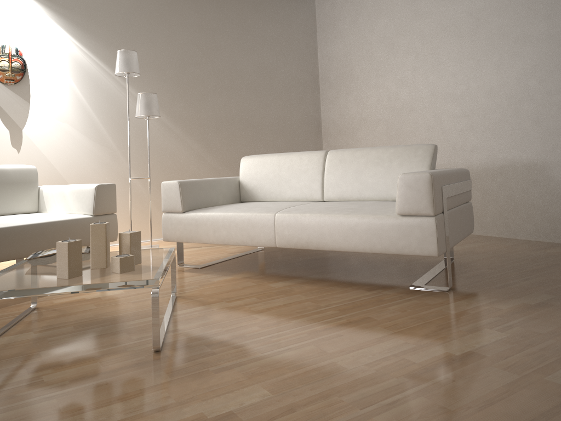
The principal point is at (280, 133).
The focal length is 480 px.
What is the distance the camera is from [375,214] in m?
2.39

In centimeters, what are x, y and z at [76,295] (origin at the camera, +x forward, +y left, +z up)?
(257, 109, -87)

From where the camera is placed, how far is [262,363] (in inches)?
61.1

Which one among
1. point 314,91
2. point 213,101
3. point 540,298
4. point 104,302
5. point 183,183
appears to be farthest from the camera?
point 314,91

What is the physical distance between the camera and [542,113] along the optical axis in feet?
11.7

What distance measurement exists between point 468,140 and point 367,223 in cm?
210

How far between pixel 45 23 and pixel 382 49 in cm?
319

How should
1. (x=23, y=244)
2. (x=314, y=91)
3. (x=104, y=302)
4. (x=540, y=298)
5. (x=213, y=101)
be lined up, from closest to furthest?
1. (x=540, y=298)
2. (x=104, y=302)
3. (x=23, y=244)
4. (x=213, y=101)
5. (x=314, y=91)

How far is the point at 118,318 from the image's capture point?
2121 millimetres

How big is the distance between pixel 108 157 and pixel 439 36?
3.20 meters

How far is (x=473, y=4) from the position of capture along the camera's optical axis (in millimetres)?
4048

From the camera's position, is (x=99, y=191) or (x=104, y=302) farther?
(x=99, y=191)

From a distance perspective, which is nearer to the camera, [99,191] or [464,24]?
[99,191]

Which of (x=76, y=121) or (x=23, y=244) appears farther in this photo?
(x=76, y=121)

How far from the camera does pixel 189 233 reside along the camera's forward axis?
118 inches

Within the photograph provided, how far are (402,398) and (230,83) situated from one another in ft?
13.6

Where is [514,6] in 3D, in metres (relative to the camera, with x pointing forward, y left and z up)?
(3.74, -1.83, 0.99)

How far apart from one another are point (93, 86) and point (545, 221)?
3.91m

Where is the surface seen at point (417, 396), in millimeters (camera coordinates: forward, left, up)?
(1290, -369, -705)

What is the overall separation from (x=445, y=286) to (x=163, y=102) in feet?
10.6

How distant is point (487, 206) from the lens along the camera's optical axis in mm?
3937

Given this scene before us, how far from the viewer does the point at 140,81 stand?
4.61 m

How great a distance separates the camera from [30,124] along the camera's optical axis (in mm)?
4064
